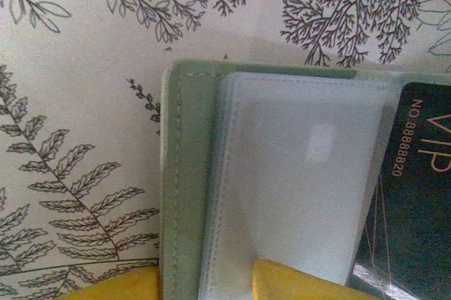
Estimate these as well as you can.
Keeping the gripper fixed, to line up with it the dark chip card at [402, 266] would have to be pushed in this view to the left.
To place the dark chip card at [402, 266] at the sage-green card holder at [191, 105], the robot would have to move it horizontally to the left in the image.
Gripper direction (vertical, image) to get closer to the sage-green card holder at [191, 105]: up.
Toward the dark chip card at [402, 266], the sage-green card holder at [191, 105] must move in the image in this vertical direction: down.
